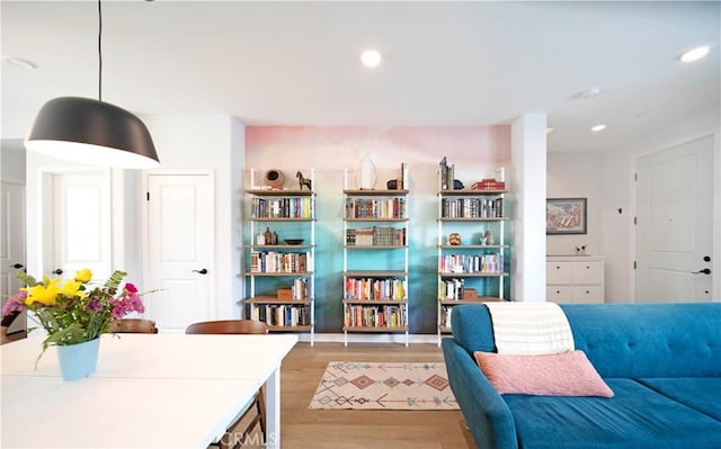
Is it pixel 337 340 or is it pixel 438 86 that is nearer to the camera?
pixel 438 86

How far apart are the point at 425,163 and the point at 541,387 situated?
2665 millimetres

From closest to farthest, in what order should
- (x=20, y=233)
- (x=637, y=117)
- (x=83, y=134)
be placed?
1. (x=83, y=134)
2. (x=637, y=117)
3. (x=20, y=233)

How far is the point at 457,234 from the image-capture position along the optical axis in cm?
354

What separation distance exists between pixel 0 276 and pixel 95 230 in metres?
1.64

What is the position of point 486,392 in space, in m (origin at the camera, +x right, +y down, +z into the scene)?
(0.60, 0.80, 1.37)

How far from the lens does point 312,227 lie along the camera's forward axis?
11.4 feet

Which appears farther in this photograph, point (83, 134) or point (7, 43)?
point (7, 43)

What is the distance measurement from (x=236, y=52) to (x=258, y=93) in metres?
0.66

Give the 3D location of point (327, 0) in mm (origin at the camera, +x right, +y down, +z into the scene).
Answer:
(-192, -1294, 1663)

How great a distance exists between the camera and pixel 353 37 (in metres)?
1.97

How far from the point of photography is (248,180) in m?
3.67

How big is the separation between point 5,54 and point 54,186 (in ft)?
6.08

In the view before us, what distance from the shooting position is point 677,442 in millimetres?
1261

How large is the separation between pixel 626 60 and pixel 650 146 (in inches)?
93.7

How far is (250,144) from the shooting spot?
3697mm

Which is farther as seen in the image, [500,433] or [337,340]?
[337,340]

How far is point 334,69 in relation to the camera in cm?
235

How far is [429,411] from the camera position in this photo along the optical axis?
2.20 m

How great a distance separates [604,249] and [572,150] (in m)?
1.63

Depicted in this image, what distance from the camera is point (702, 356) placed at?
1800mm

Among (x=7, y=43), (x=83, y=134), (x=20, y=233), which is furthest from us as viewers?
(x=20, y=233)

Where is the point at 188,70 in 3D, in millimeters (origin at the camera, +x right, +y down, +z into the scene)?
(-1421, -1277, 2383)
